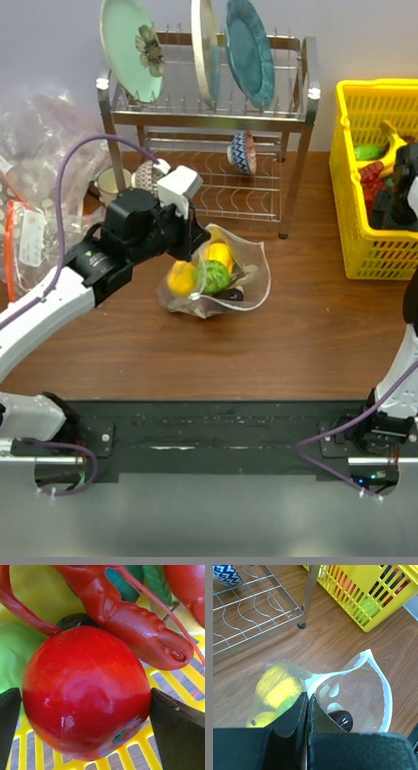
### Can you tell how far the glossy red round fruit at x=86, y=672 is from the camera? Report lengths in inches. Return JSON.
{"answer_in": 4.4}

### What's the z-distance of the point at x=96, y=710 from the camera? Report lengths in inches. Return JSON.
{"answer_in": 4.3}

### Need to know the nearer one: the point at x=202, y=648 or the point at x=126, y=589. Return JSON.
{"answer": "point at x=126, y=589"}

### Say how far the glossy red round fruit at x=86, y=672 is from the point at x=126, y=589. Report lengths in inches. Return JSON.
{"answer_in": 3.3}

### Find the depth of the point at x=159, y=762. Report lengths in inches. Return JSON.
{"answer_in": 5.6}

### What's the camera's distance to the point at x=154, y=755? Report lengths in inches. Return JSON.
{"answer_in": 5.8}

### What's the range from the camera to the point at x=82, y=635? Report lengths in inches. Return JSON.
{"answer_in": 4.9}

